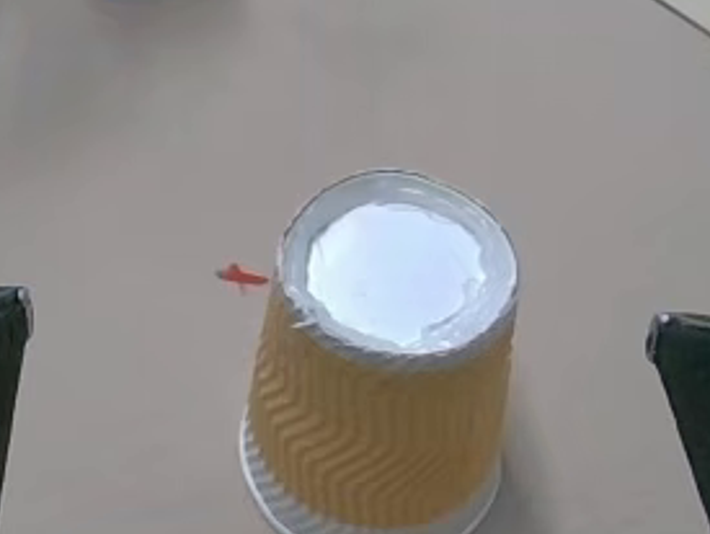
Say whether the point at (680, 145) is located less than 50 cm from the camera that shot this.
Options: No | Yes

Yes

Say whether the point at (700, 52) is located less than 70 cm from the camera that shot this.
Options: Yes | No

Yes

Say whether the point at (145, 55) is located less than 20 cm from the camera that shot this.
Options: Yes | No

No

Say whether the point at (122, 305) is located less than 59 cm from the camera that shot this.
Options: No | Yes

Yes

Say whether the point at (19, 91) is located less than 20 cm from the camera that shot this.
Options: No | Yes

No

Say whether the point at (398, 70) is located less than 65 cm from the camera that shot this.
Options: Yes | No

Yes

